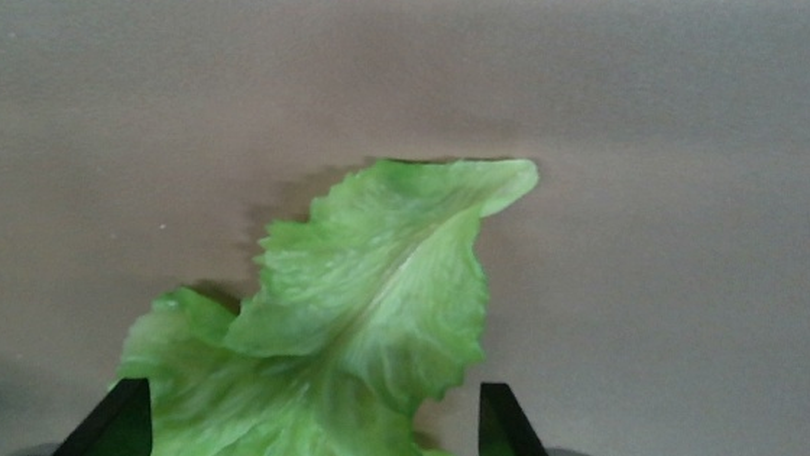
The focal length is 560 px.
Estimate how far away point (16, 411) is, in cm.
18.9
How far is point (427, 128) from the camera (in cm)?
14.0
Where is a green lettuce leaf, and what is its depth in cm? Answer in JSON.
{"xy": [287, 398], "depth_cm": 16.0}
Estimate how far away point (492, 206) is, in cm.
13.7
